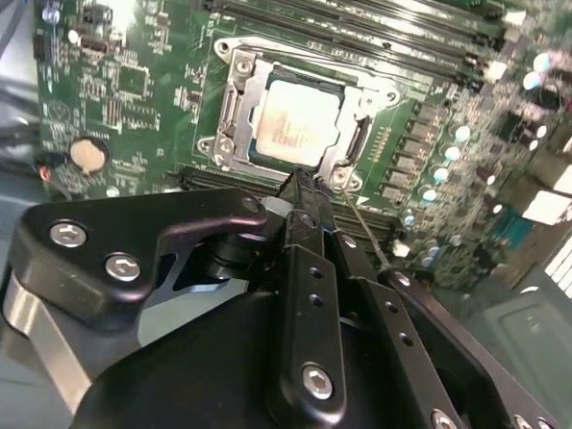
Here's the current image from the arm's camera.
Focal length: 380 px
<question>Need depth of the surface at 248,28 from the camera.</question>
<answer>0.192 metres.</answer>
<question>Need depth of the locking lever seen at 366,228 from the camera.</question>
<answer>0.247 metres.</answer>
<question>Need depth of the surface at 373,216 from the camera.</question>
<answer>0.249 metres.</answer>
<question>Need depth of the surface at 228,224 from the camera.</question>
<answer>0.100 metres.</answer>
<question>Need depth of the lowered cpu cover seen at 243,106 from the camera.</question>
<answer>0.206 metres.</answer>
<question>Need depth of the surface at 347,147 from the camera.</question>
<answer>0.220 metres.</answer>
